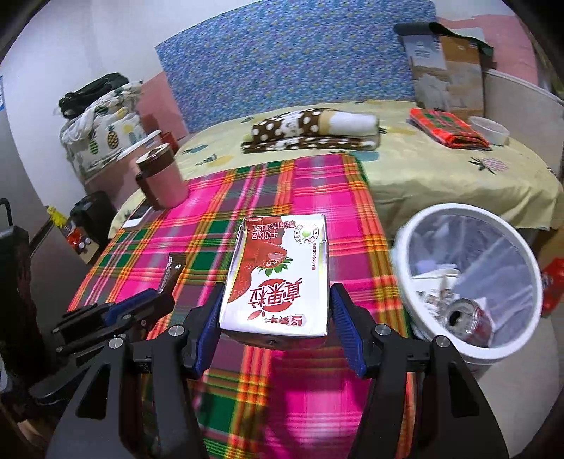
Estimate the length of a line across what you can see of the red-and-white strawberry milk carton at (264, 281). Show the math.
Actual size ≈ 5.1 cm
Opposite edges: (226, 281), (329, 281)
Apparent size = 329 - 226 = 103 px
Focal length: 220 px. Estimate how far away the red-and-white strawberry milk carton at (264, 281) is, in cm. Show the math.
Depth = focal length · actual size / apparent size = 220 · 5.1 / 103 = 10.9 cm
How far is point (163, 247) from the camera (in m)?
0.352
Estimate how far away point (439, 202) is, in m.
0.440
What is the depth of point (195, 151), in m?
1.018
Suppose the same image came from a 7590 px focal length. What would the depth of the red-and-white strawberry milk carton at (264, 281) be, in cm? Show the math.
Depth = focal length · actual size / apparent size = 7590 · 5.1 / 103 = 375.8 cm
